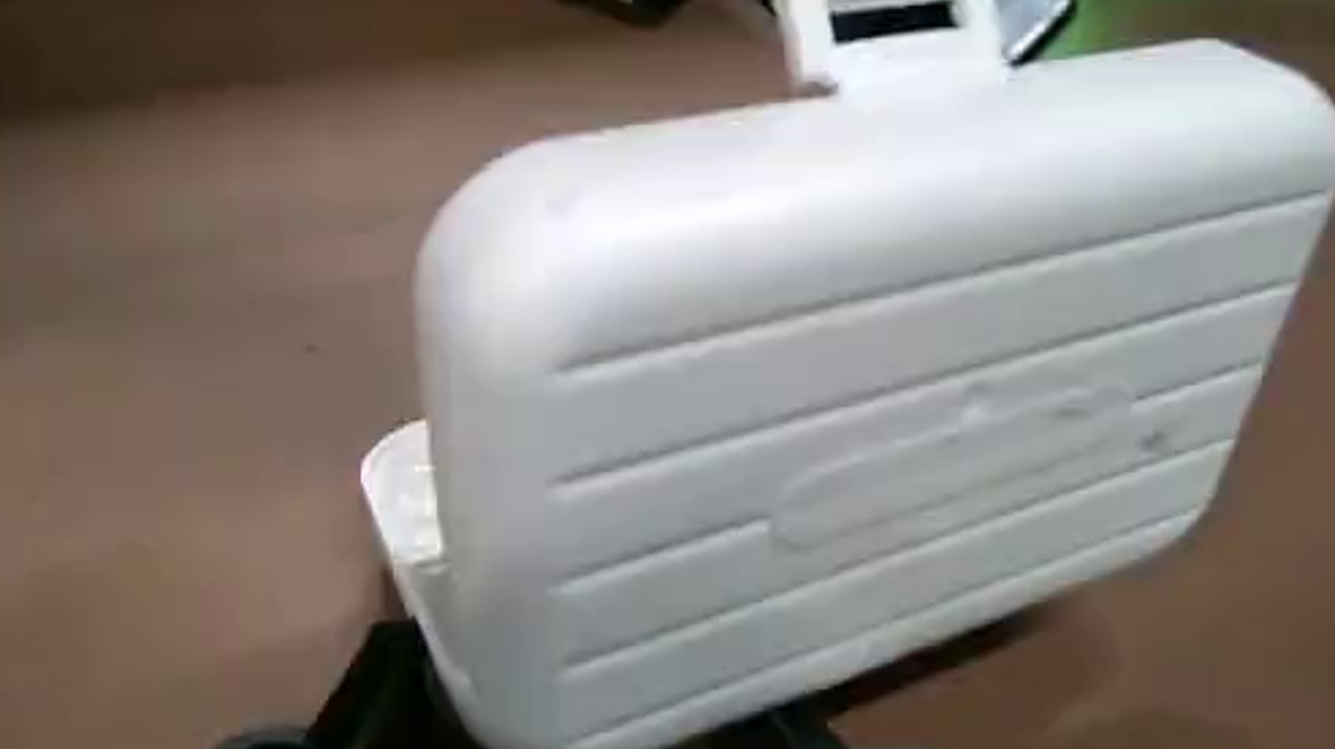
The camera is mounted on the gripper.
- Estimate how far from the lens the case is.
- 9.3 cm.
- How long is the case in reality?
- 13.8 cm.
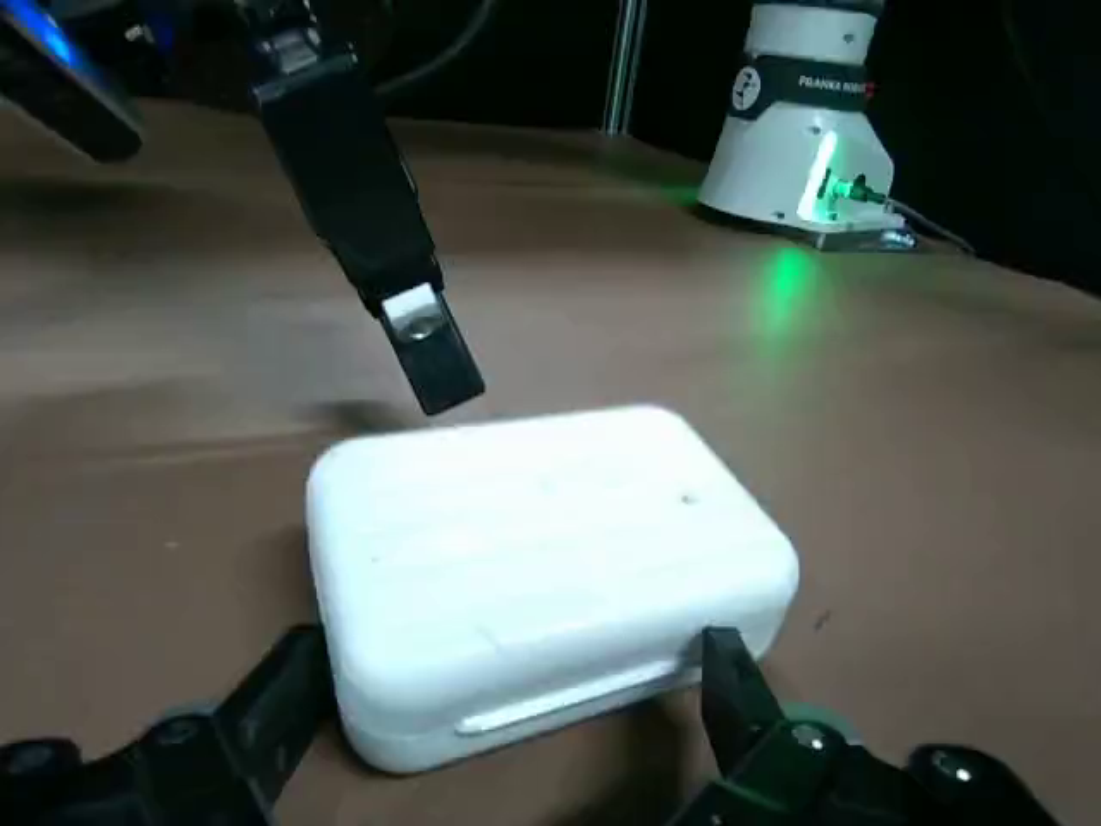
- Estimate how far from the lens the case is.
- 13.4 cm.
